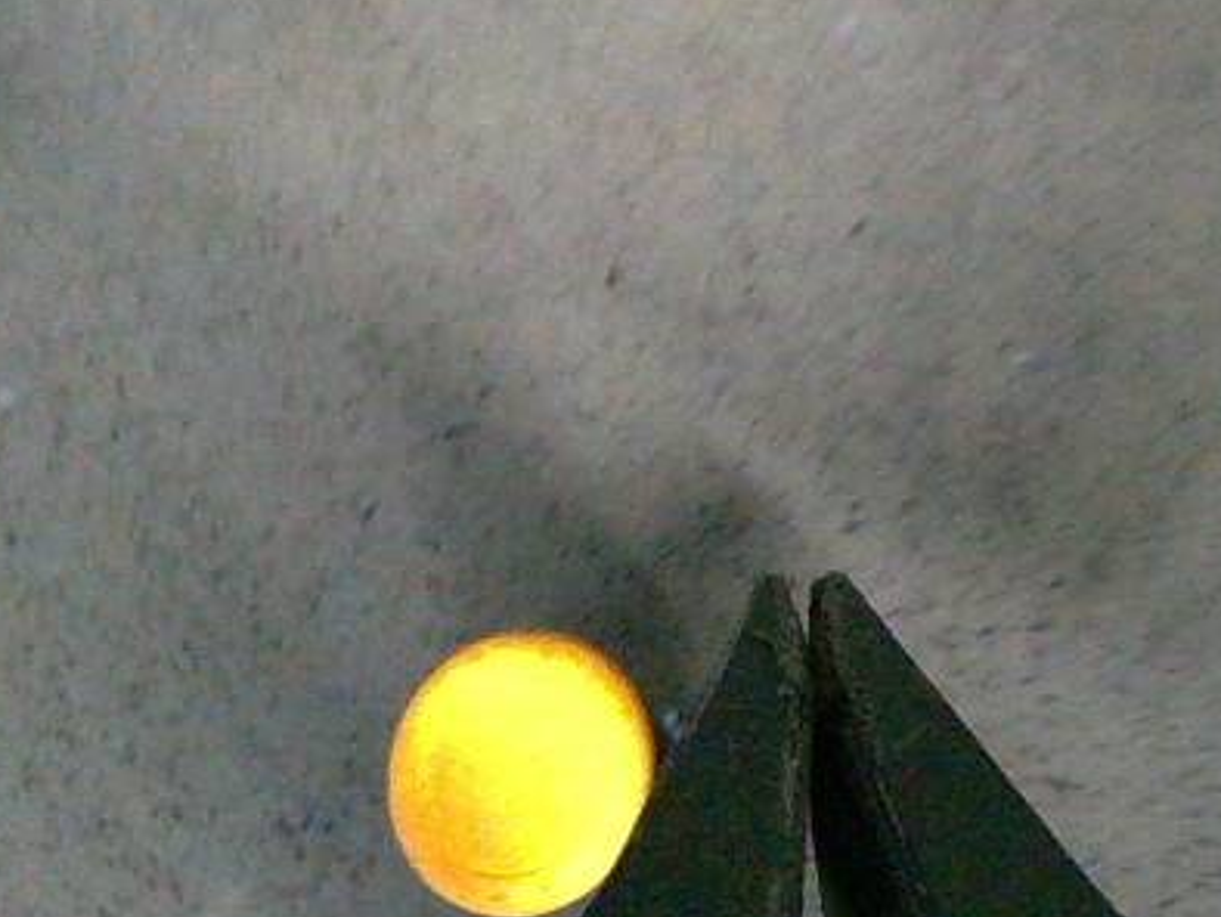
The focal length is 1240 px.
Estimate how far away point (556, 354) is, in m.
0.268
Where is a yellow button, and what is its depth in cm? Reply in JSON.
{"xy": [522, 769], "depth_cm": 16.4}
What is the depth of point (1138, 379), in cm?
24.6
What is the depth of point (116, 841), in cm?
24.6
